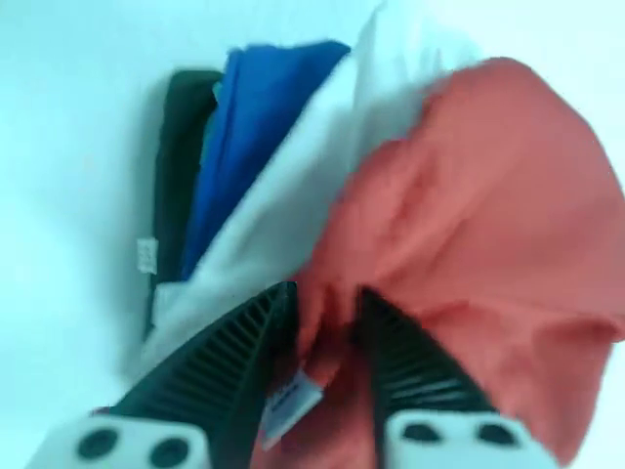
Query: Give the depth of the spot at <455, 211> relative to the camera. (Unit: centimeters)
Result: 13.4
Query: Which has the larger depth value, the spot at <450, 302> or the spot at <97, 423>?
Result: spot at <450, 302>
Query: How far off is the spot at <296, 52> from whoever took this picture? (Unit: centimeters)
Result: 14.8
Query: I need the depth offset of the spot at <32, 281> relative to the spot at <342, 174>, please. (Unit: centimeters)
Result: 4.6
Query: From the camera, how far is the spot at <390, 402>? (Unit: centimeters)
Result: 8.5
